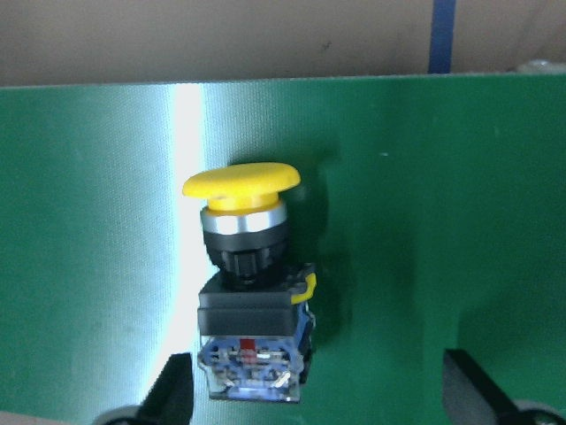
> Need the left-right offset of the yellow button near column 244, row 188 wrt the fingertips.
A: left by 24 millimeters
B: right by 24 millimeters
A
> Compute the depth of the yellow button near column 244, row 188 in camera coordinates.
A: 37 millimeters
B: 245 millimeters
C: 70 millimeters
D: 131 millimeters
D
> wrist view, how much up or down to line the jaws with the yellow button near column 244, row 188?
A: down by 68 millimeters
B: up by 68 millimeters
B
